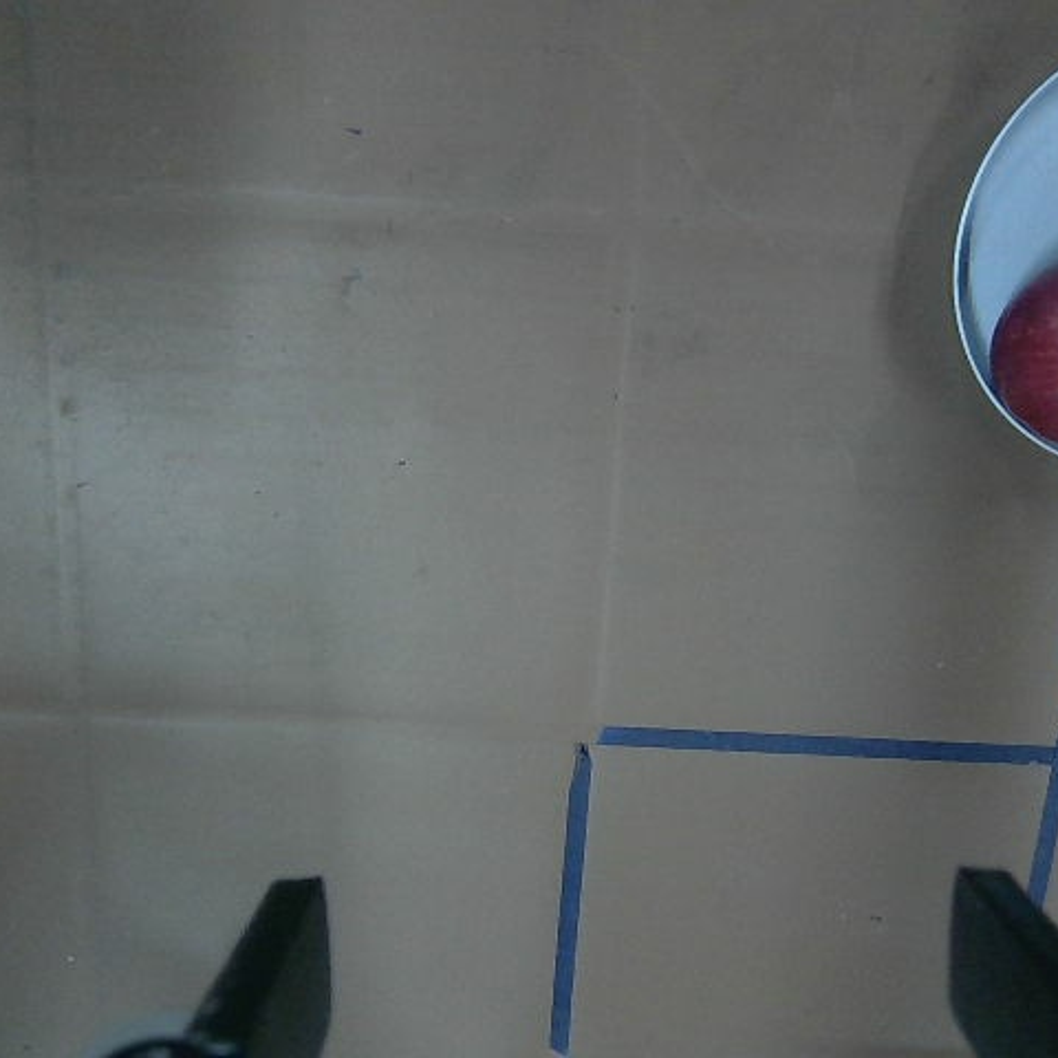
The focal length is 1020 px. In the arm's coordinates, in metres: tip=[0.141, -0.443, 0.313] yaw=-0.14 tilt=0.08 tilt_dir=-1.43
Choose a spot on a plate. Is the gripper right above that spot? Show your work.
Plate: at (1034, 214)
Spot straight below the gripper: (573, 536)
Error right in the image ≈ 0.197 m
Error up in the image ≈ 0.135 m
Image right, in the arm's axes = (cos(yaw), sin(yaw)) = (cos(-0.14), sin(-0.14)) = (0.990, -0.140)
Image up, in the arm's axes = (-sin(yaw), cos(yaw)) = (0.140, 0.990)
Move = error right · image right + error up · image up = 0.197 · (0.990, -0.140) + 0.135 · (0.140, 0.990) = (0.214, 0.106) m
New position = tip + move = (0.141, -0.443) + (0.214, 0.106) = (0.355, -0.337) m
Distance to move = √(0.214² + 0.106²) = 0.239 m
Lined up (within 0.02 m)? 0.239 ≥ 0.02, so no
